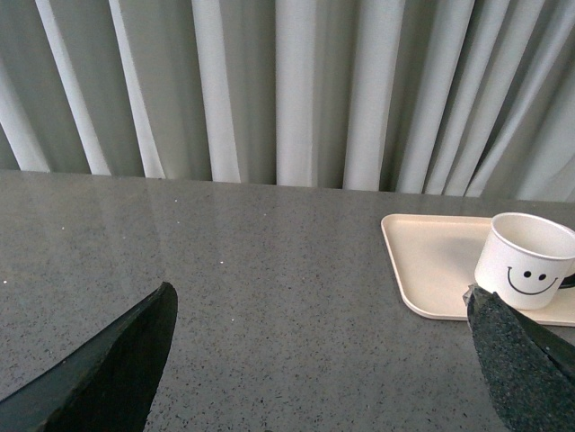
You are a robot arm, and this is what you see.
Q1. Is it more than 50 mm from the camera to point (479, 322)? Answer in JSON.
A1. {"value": true}

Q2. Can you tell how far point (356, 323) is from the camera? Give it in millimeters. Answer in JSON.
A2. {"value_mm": 408}

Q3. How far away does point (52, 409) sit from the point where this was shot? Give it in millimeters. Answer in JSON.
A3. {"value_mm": 58}

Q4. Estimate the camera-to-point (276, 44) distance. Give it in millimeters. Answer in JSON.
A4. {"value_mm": 579}

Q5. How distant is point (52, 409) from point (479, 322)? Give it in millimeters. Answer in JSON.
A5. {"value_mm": 96}

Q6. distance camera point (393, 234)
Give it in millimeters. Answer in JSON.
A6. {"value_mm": 567}

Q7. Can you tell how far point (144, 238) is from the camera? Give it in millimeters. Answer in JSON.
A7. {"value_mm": 549}

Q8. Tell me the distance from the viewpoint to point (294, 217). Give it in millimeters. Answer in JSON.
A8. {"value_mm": 608}

